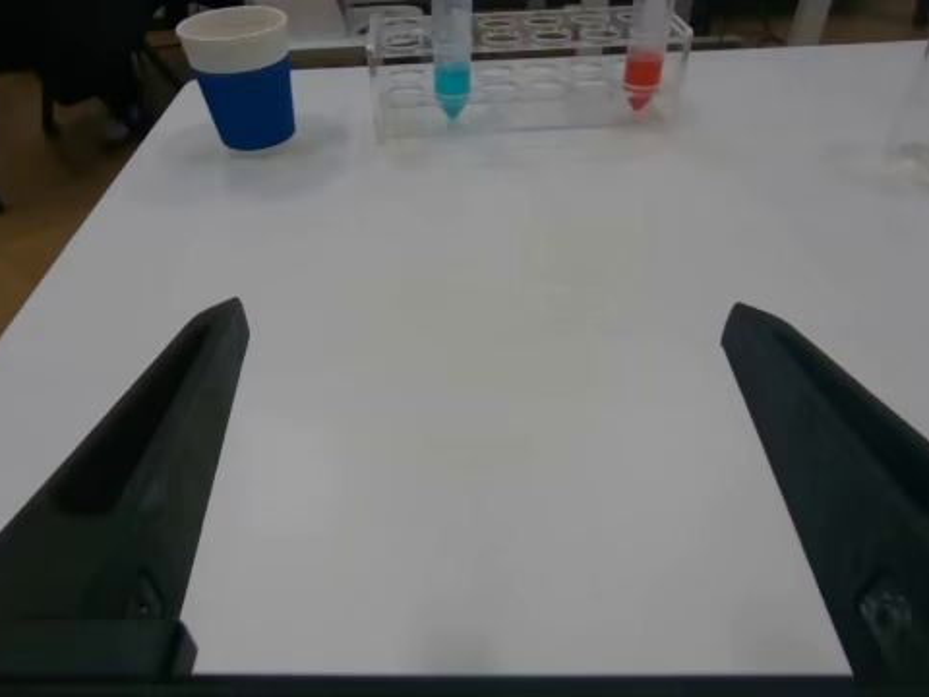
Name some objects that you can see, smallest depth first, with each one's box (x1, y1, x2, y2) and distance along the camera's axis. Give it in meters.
1. blue and white paper cup: [176, 6, 296, 153]; 0.424 m
2. tube with red liquid: [623, 0, 672, 110]; 0.451 m
3. tube with blue liquid: [432, 0, 472, 120]; 0.476 m
4. clear plastic tube rack: [368, 8, 693, 141]; 0.555 m

